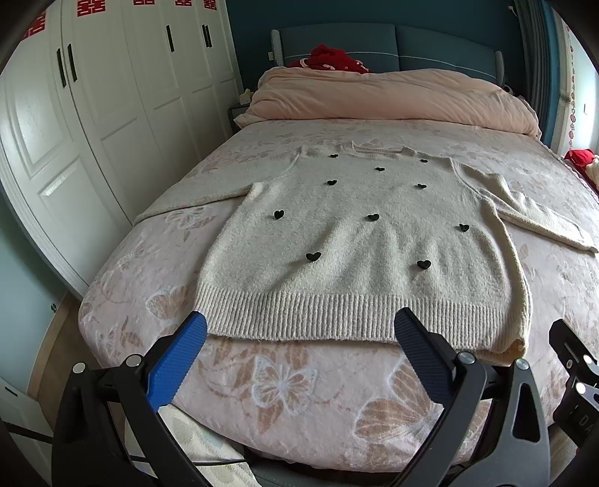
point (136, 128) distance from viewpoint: 33.4 in
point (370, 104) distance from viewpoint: 31.5 in
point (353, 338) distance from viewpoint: 8.9 in
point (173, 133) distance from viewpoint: 43.9 in
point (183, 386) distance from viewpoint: 8.4 in
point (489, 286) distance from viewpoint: 9.5 in
